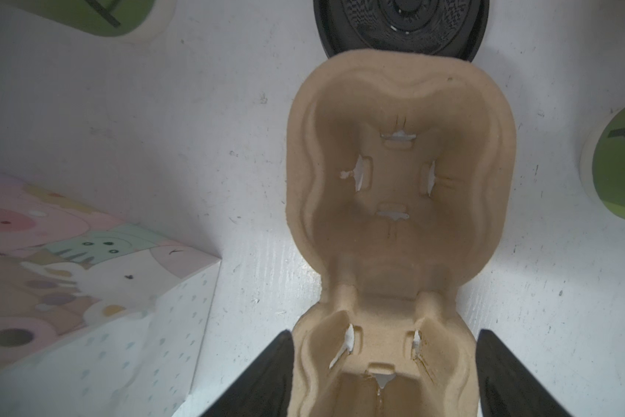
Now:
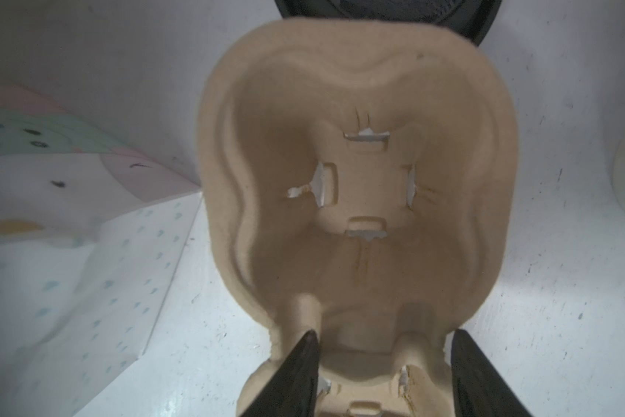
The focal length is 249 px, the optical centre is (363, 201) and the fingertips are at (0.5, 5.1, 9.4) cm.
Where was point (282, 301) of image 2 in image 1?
[332, 256]
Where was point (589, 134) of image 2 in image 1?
[559, 138]
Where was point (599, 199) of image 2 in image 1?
[570, 190]
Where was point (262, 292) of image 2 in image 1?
[319, 247]
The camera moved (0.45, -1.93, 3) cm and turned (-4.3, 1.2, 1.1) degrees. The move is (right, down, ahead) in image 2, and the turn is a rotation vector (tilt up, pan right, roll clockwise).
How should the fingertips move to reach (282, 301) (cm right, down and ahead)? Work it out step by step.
Match in image 1: (332, 256)
Lens distortion: small
With the camera's turn undone = (332, 256) rotated by (4.3, -1.2, -1.1) degrees = (328, 237)
Parallax in y = 237 − 301 = -64 px
Pixels from centre = 237 − 201 = 36 px
Depth = (focal length × move down − pixels from centre × move ahead) / parallax = (249 × (-1.93) − 36 × 3) / (-64) = (-480.57 − 108) / (-64) = -588.57 / (-64) = 9.2 cm
Right of the camera ≈ -3.0 cm
Down from the camera ≈ 3.4 cm
From the fingertips = (right, down, depth) − fingertips = (-3.0, 3.4, 9.2) − (0.5, 5.1, 9.4) = (-3.5, -1.7, -0.2) cm
Between the fingers? maybe
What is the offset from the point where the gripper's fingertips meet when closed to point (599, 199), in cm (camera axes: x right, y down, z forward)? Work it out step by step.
Match in image 1: (570, 190)
Lens distortion: small
With the camera's turn undone = (570, 190) rotated by (4.3, -1.2, -1.1) degrees = (562, 168)
Parallax in x = 562 − 599 = -37 px
Pixels from centre = 562 − 363 = 199 px
Depth = (focal length × move right − pixels from centre × move ahead) / parallax = (249 × 0.45 − 199 × 3) / (-37) = (112.05 − 597) / (-37) = -484.95 / (-37) = 13.1 cm
Right of the camera = (x − centre x) × depth / focal length = (599 − 363) × 13.1 / 249 = 12.4 cm
Down from the camera = (y − centre y) × depth / focal length = (199 − 201) × 13.1 / 249 = -0.1 cm
From the fingertips = (right, down, depth) − fingertips = (12.4, -0.1, 13.1) − (0.5, 5.1, 9.4) = (11.9, -5.2, 3.7) cm
Between the fingers? no
